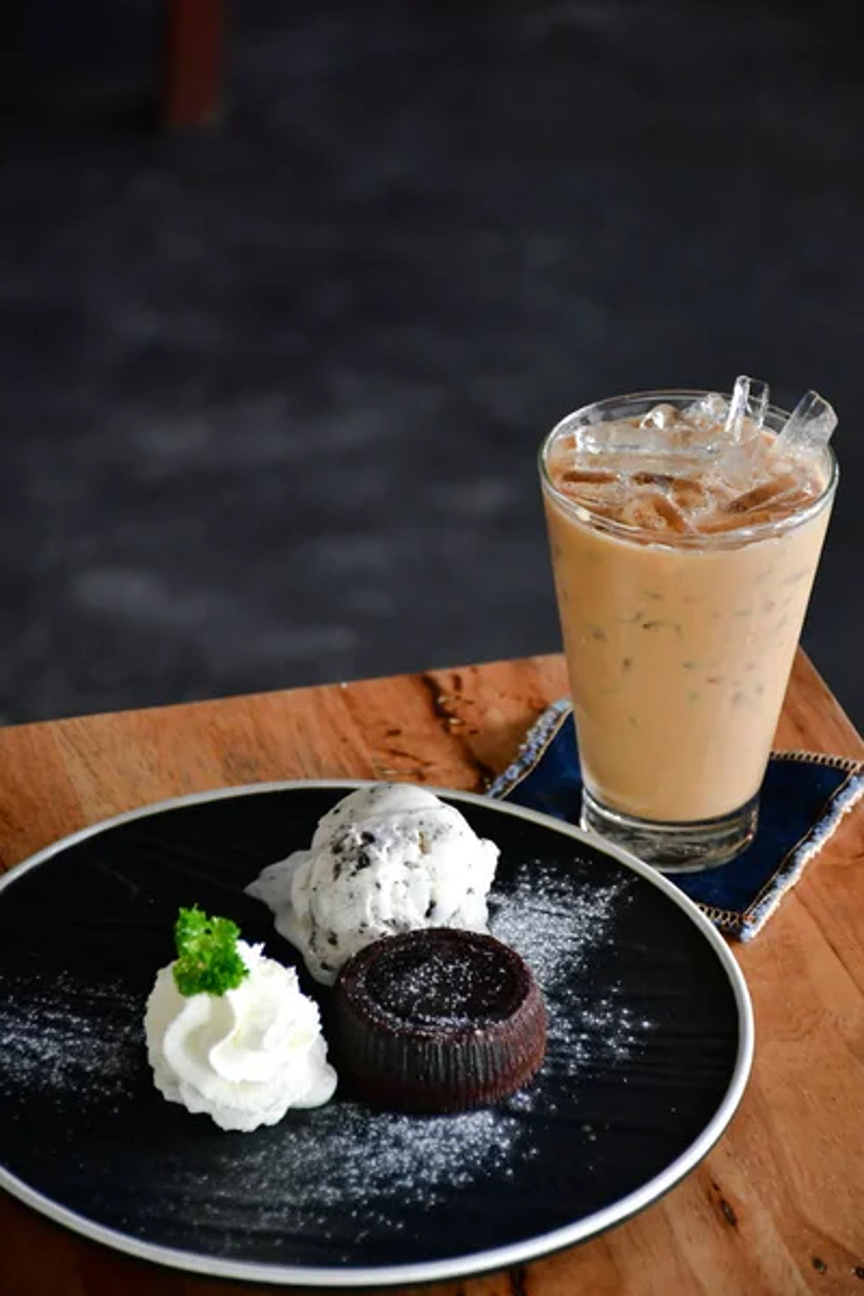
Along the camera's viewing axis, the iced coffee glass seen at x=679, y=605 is 97.3 cm out.
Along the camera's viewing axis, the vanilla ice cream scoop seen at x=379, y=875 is 91.0 cm out.
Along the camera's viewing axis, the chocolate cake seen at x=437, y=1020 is 86.1 cm out.
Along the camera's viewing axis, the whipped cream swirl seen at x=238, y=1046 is 85.6 cm out.
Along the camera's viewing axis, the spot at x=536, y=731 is 108.3 cm out.
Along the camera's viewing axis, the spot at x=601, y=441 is 100.3 cm out.
